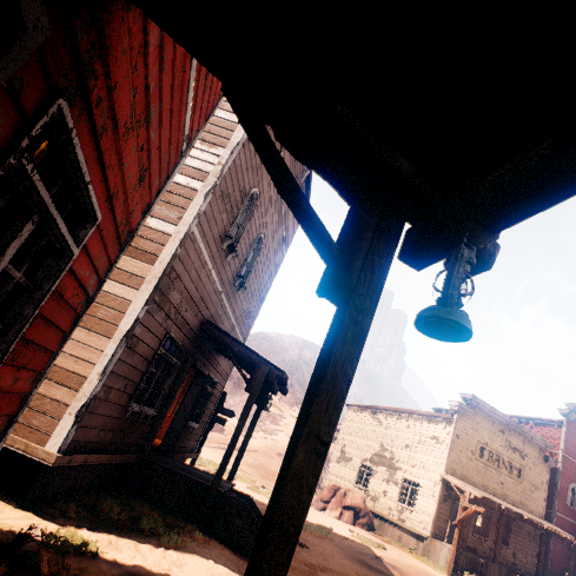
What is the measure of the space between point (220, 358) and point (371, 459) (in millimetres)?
17293

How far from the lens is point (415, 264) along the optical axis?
2.10 metres

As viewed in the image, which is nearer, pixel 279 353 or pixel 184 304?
pixel 184 304

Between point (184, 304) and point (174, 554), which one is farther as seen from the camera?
point (184, 304)

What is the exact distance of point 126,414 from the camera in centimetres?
677

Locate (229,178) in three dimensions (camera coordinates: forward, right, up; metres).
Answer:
(7.61, -1.13, 2.12)

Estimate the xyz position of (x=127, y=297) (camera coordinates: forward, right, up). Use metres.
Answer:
(6.11, -2.51, -0.17)

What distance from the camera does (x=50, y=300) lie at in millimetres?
3160

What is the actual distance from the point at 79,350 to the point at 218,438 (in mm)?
34161

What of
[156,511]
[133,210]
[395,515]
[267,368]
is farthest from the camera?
[395,515]

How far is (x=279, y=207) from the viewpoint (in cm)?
1213

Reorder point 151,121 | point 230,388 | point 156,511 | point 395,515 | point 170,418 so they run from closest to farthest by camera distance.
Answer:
point 151,121, point 156,511, point 170,418, point 395,515, point 230,388

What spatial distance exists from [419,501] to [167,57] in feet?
74.7

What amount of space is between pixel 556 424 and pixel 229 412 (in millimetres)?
25632

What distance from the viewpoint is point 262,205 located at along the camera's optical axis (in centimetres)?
1024

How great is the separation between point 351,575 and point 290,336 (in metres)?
70.0

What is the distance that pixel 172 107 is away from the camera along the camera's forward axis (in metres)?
3.69

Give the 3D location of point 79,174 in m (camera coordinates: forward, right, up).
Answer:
(2.59, -1.34, 0.72)

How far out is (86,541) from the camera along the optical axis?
451 centimetres

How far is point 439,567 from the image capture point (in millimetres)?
16070

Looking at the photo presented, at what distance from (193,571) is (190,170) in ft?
21.0

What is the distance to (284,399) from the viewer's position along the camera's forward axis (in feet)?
188

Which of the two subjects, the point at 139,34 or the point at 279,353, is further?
the point at 279,353
